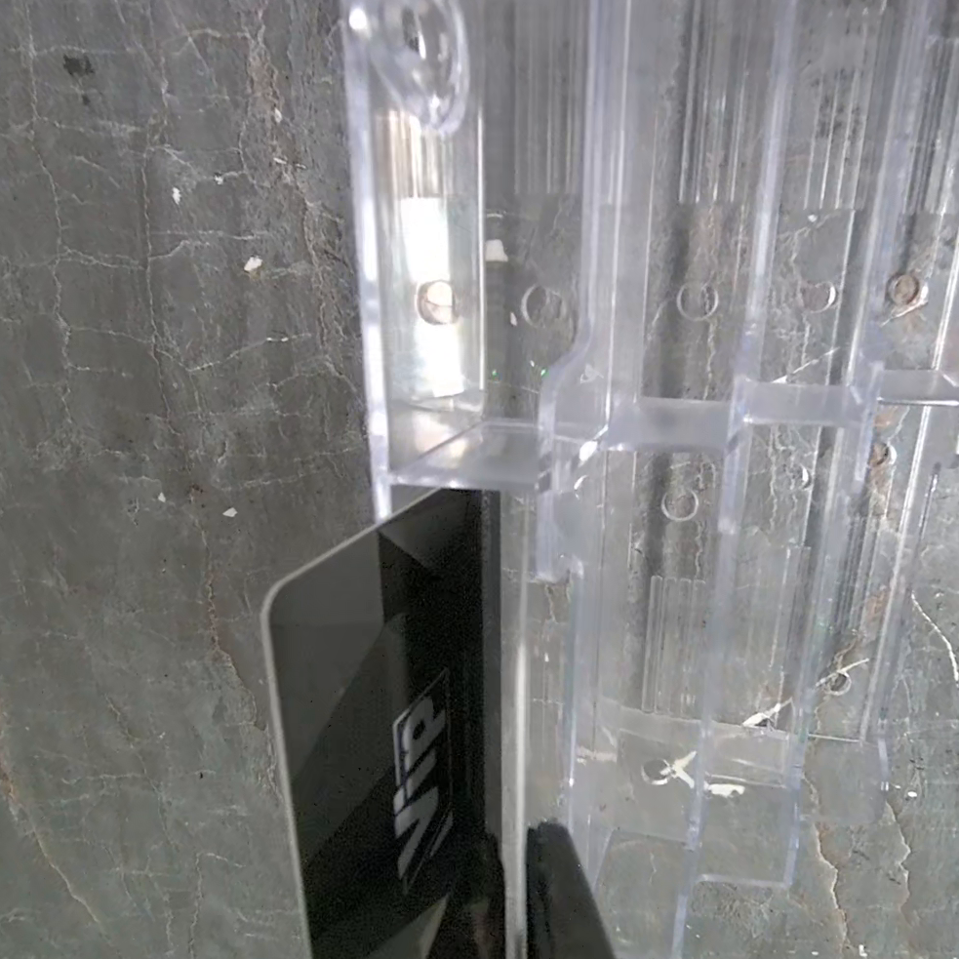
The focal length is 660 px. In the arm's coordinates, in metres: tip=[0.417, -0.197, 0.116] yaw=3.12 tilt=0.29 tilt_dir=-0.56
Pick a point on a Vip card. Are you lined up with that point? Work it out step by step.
Vip card: at (381, 712)
Spot straight below the gripper: (597, 573)
Offset right in the image ≈ -0.018 m
Offset up in the image ≈ 0.024 m (as if seen from straight overhead; perspective puts the point's pixel below the landing spot)
Image right, in the arm's axes = (cos(yaw), sin(yaw)) = (cos(3.12), sin(3.12)) = (-1.000, 0.022)
Image up, in the arm's axes = (-sin(yaw), cos(yaw)) = (-0.022, -1.000)
Move = offset right × image right + offset up × image up = -0.018 × (-1.000, 0.022) + 0.024 × (-0.022, -1.000) = (0.017, -0.024) m
Goal = tip + move = (0.417, -0.197) + (0.017, -0.024) = (0.434, -0.221) m
Distance to move = √(0.017² + (-0.024)²) = 0.029 m
Lined up (within 0.02 m)? 0.029 ≥ 0.02, so no
